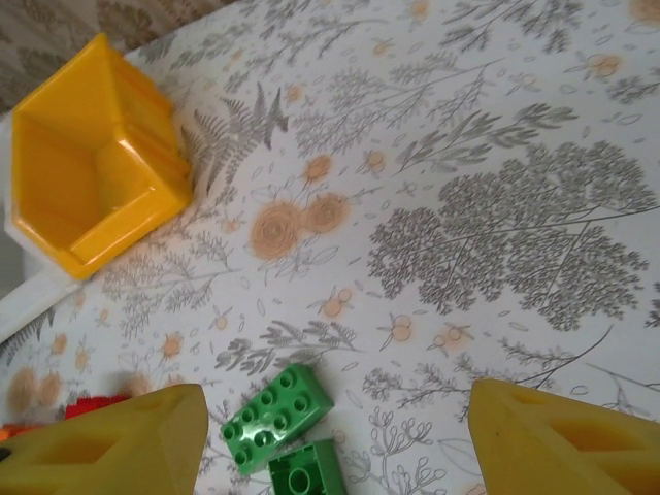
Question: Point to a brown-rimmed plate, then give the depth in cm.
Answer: I can't spot any brown-rimmed plate.

Question: Measure how far the surface at (402,54) and the surface at (491,61) are from each other. Answer in a sentence.
Answer: The straight-line distance between the surface at (402,54) and the surface at (491,61) is 6.7 cm.

Question: Point to a yellow bin, then give the depth in cm.
Answer: (88,176), 40.1 cm

